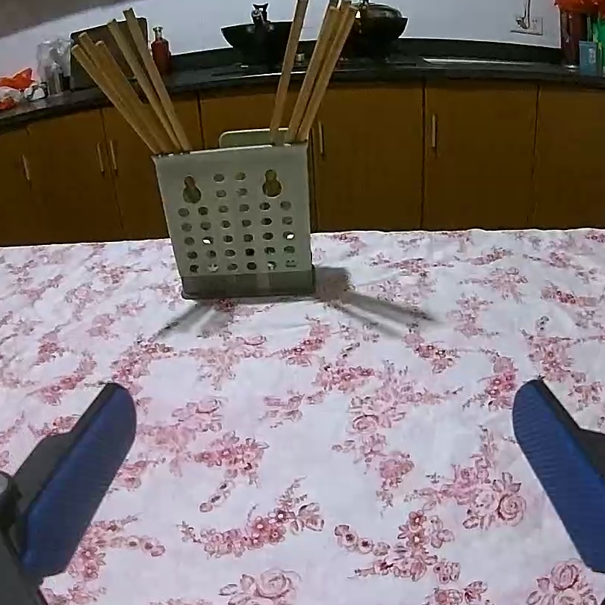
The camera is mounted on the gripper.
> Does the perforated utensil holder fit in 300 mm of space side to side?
Yes
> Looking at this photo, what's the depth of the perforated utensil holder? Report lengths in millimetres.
381 mm
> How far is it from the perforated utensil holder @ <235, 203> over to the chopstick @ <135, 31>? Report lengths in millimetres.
165 mm
